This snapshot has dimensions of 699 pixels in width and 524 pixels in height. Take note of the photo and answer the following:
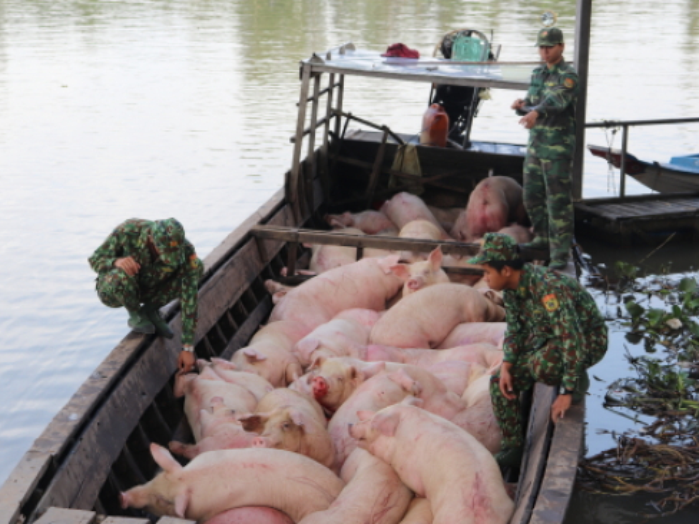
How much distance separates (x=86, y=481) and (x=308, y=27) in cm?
2958

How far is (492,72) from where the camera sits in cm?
868

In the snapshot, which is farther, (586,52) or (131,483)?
(586,52)

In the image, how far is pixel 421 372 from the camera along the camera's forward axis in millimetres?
5446

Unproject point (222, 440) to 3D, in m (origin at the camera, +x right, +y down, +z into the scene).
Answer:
(-0.67, 0.94, 4.92)

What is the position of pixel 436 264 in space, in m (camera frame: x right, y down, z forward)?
(0.67, 0.02, 7.19)

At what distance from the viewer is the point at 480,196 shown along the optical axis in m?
8.96

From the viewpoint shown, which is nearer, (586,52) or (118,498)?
(118,498)

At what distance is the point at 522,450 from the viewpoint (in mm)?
5050

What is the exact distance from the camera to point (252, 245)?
7824 mm

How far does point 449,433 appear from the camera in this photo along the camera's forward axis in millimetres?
4371

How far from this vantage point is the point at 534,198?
8.06 m

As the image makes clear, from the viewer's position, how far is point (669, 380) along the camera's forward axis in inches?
289

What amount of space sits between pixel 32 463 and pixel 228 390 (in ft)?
4.76

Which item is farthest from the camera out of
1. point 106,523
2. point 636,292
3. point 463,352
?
point 636,292

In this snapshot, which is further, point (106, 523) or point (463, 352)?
point (463, 352)

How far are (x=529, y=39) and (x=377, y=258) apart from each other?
852 inches

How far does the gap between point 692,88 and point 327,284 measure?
16.6 meters

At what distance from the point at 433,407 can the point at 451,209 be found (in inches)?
203

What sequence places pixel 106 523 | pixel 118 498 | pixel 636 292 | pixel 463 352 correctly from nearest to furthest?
1. pixel 106 523
2. pixel 118 498
3. pixel 463 352
4. pixel 636 292

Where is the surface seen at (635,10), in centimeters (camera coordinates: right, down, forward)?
(1192, -1049, 3870)

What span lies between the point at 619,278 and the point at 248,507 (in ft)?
22.4

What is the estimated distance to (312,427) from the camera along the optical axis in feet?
15.8
